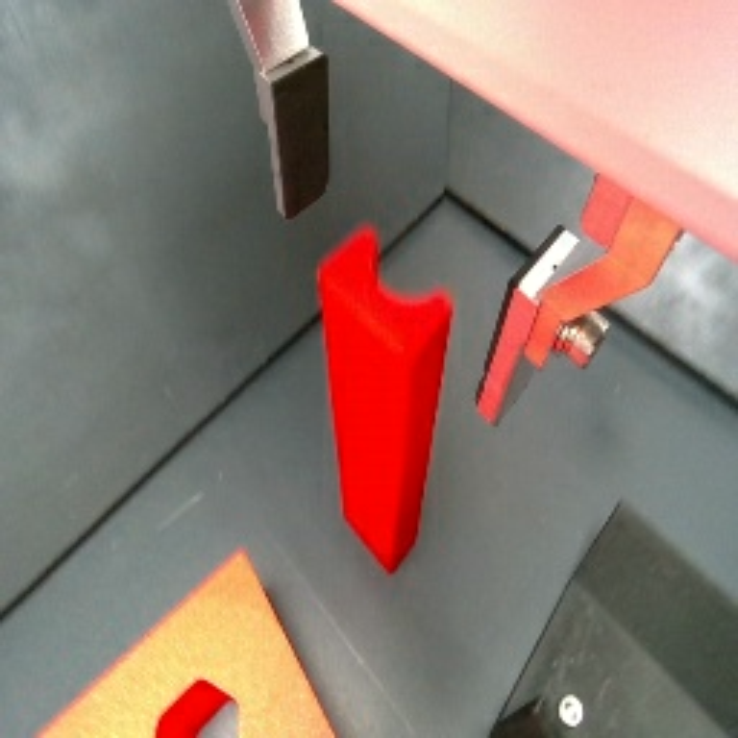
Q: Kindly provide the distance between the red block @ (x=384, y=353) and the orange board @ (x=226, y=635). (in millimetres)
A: roughly 122 mm
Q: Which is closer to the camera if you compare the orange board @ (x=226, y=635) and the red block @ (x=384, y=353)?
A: the red block
